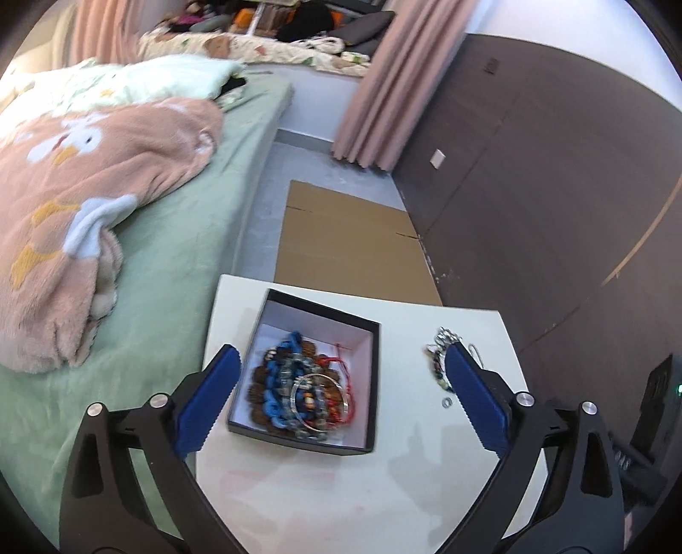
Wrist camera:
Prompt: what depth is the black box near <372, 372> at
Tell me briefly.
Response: The distance between the lens and the black box near <372, 372> is 8.1 inches.

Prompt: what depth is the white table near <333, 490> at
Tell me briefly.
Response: The distance between the lens and the white table near <333, 490> is 6.7 inches.

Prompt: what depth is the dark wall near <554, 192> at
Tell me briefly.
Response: The distance between the lens and the dark wall near <554, 192> is 23.4 inches.

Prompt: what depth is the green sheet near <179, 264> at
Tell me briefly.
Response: The distance between the lens and the green sheet near <179, 264> is 10.3 inches.

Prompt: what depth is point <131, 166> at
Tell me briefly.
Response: The distance between the lens and point <131, 166> is 10.0 inches.

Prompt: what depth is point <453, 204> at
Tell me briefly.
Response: The distance between the lens and point <453, 204> is 43.0 inches.

